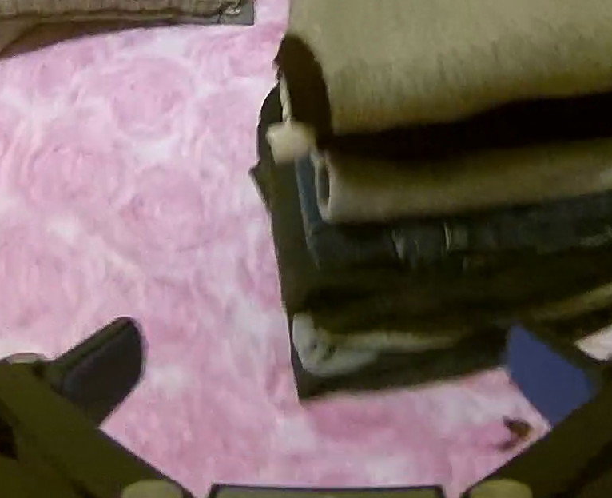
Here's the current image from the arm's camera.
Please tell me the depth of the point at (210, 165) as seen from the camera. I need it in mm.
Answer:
545 millimetres
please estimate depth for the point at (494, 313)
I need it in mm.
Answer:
387 millimetres
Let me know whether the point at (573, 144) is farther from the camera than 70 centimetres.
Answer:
Nope
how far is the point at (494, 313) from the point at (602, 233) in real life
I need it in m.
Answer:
0.090 metres
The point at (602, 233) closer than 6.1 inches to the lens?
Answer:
Nope
